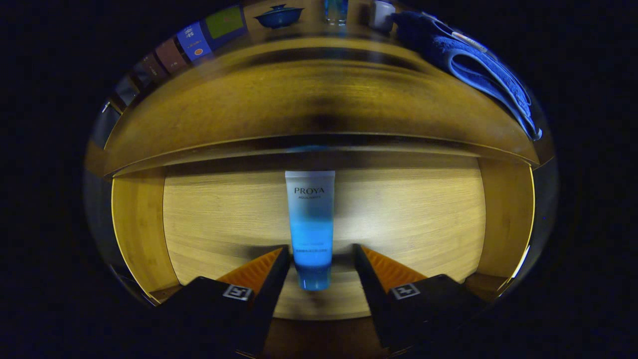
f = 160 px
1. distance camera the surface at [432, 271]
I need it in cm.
Close to 12.7 centimetres.
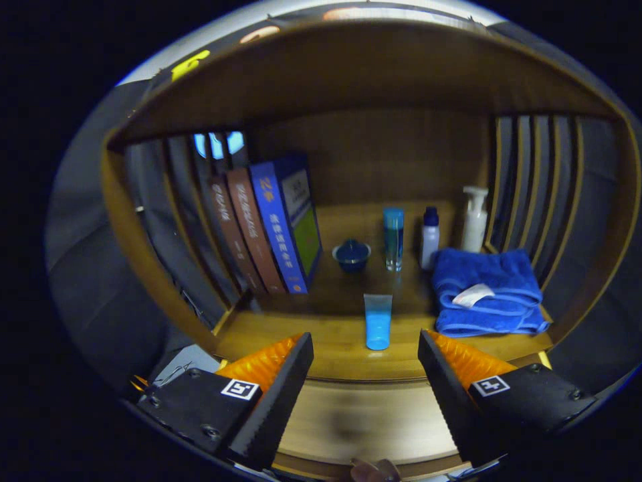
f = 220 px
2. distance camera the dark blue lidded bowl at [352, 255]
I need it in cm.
Close to 40.3 centimetres.
